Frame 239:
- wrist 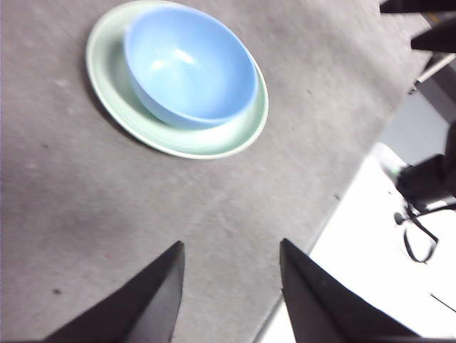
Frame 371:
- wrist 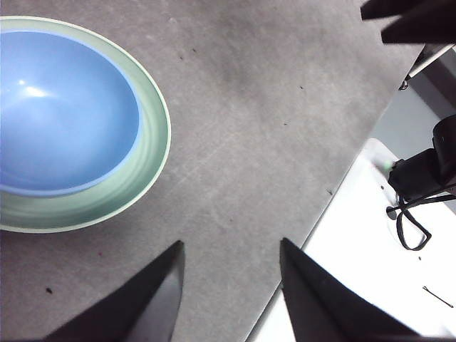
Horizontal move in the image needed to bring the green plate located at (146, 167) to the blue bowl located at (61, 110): left.
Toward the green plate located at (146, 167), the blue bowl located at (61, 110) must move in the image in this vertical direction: down.
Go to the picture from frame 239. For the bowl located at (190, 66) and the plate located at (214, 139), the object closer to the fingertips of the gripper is the plate.
